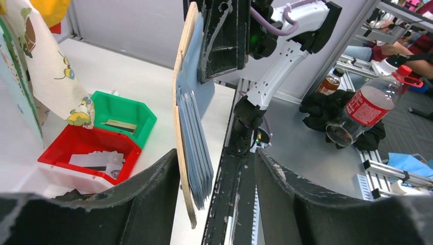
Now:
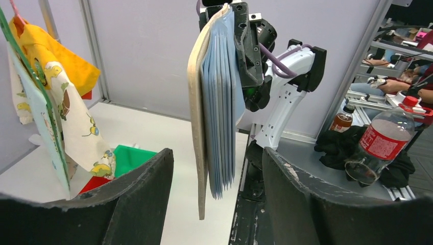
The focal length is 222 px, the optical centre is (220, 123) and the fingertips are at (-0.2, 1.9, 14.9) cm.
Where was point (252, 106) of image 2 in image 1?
[255, 56]
